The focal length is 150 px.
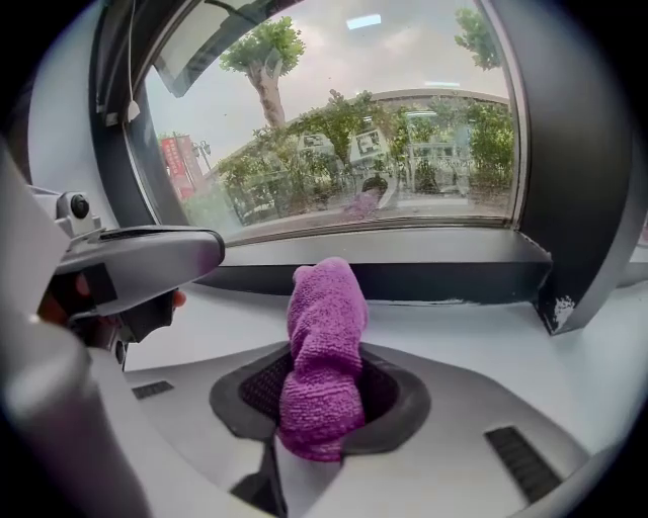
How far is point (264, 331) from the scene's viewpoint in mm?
157

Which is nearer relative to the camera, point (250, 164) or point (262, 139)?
point (262, 139)

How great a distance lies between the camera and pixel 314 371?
64mm

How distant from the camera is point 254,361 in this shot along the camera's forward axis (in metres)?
0.066

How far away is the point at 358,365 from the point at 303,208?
20.8 cm

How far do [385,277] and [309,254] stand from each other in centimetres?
8.2

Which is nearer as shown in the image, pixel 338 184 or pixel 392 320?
pixel 392 320

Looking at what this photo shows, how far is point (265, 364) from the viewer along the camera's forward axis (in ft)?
0.215

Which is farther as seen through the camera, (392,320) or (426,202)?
(426,202)

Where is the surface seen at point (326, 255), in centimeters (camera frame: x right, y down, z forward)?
(0.3, -0.9, 15.3)

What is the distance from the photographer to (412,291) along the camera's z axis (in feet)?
0.416

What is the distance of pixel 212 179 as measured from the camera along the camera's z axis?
0.814 ft

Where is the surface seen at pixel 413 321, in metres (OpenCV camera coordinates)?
(0.081, 0.052, 0.123)

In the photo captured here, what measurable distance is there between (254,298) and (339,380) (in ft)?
0.597

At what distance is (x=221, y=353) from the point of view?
5.66 inches

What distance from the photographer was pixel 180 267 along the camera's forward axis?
2.55 inches

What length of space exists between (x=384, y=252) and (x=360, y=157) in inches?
4.70
